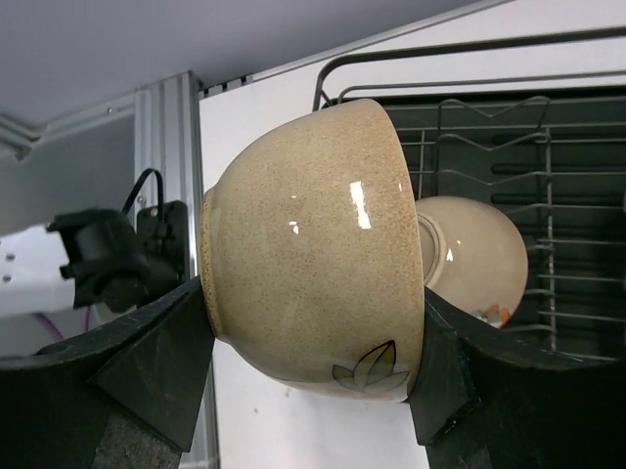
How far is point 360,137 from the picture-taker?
10.8 cm

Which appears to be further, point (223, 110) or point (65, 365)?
point (223, 110)

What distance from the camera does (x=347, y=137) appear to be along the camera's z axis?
109mm

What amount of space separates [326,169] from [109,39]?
518 mm

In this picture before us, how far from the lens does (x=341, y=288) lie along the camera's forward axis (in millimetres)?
100

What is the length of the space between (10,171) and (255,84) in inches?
16.82

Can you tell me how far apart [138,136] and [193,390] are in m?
0.521

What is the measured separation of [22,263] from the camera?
306mm

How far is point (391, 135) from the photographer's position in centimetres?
10.9

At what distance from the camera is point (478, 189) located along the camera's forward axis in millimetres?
377

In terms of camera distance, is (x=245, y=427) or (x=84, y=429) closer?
(x=84, y=429)

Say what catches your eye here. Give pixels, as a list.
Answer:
- dark wire dish rack (577, 147)

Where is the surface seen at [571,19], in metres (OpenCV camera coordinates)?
(0.276, -0.236, 0.419)

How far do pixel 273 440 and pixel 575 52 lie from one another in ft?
1.704

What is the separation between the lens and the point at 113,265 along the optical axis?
1.113ft

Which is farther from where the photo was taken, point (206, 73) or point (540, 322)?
point (206, 73)

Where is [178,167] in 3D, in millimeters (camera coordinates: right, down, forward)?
(-190, -87, 511)

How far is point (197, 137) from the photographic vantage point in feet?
1.718
